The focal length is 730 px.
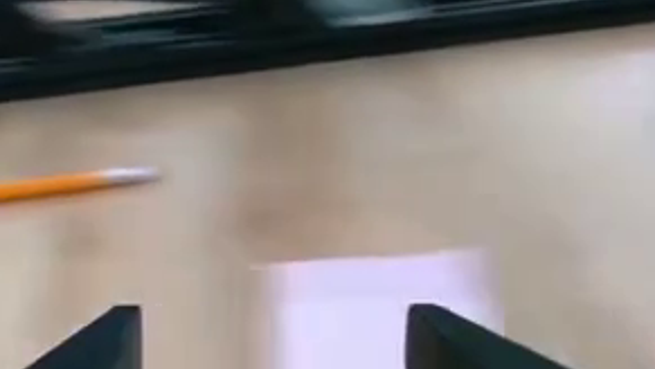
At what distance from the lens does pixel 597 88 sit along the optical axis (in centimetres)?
41.8

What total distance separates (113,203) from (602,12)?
33.7 centimetres

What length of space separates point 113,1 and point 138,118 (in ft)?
0.525

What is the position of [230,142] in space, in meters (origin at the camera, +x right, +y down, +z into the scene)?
(-0.051, -0.021, 0.371)

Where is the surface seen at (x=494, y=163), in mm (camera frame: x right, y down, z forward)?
(74, -9, 354)

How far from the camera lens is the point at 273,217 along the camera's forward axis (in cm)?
31.6

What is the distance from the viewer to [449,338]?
0.094 m

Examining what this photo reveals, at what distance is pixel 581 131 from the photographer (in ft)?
1.240

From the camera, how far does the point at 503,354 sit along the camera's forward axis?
9.0cm

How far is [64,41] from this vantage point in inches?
16.03

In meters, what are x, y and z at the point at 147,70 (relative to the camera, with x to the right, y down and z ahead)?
(-0.108, -0.068, 0.424)

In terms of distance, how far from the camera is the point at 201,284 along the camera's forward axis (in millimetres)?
277

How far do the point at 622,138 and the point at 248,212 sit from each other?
0.184m

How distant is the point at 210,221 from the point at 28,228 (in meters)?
0.082

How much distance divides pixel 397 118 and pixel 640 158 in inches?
4.42

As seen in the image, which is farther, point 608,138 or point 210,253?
point 608,138

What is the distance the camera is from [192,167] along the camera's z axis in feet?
1.148

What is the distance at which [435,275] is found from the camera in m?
0.282

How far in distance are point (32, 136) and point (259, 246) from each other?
0.161 meters

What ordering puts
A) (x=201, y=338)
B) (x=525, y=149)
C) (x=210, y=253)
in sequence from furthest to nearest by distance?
(x=525, y=149) → (x=210, y=253) → (x=201, y=338)

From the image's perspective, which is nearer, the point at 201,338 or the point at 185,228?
the point at 201,338

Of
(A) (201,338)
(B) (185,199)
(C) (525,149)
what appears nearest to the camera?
(A) (201,338)
